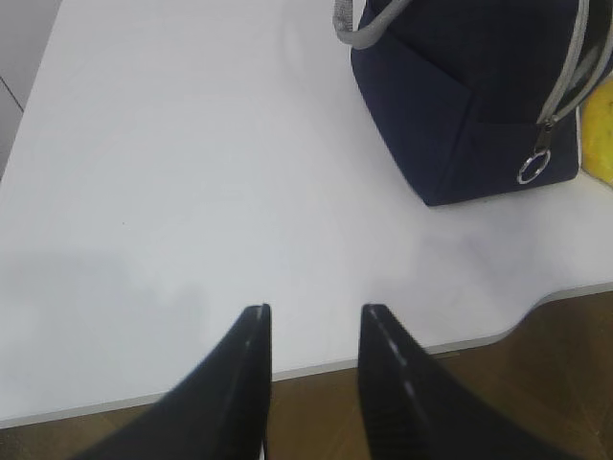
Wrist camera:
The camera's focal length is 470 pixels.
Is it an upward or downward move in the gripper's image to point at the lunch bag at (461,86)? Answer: Up
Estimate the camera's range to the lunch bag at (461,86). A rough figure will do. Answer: 13 inches
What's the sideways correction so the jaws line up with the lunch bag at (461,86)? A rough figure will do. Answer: Right: 4 inches
